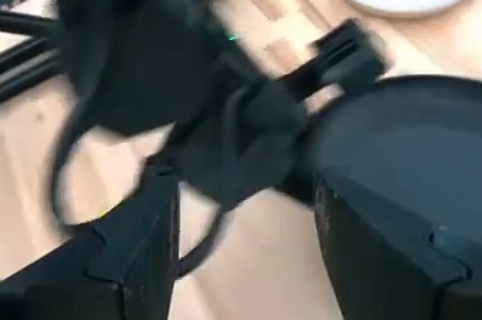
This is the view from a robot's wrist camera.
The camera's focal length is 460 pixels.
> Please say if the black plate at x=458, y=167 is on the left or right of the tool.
Right
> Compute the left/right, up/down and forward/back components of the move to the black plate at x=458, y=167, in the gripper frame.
6.4 inches right / 3.9 inches down / 7.6 inches forward
